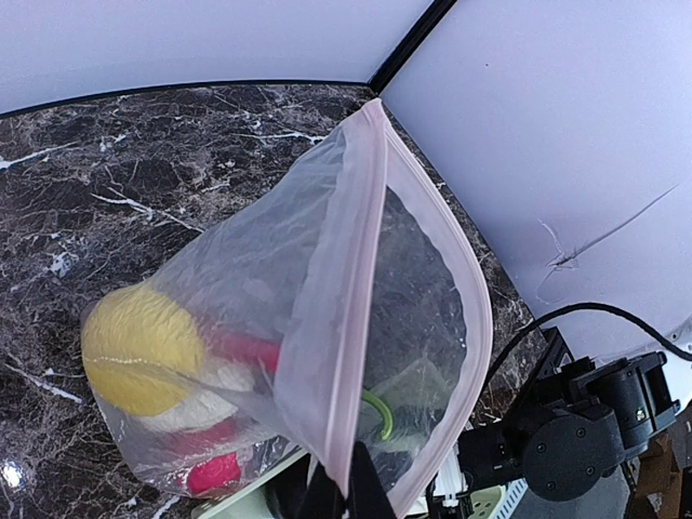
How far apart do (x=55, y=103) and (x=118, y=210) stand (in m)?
0.22

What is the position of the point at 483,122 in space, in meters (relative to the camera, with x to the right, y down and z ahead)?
(0.318, -0.298, 0.721)

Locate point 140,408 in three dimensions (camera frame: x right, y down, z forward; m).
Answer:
(-0.124, 0.093, 0.200)

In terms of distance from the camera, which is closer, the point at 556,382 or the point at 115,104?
the point at 556,382

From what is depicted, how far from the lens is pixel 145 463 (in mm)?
230

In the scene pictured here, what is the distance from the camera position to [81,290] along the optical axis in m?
0.31

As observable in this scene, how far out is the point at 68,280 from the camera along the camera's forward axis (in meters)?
0.31

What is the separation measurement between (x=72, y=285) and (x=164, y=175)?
182mm

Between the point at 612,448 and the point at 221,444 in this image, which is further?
the point at 221,444

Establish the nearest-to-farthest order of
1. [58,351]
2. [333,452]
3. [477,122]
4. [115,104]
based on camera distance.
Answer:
[333,452]
[58,351]
[115,104]
[477,122]

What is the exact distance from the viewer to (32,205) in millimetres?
312

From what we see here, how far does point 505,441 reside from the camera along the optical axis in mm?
247

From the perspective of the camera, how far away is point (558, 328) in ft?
2.38

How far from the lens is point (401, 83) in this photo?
2.726ft

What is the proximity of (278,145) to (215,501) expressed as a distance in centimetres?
48.2

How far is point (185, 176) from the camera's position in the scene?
43.7cm

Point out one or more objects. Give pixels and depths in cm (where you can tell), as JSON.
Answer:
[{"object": "pinkish zipper", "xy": [363, 271]}, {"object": "yellow pepper", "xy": [141, 348], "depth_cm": 19.3}]

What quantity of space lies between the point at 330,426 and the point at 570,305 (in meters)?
0.79
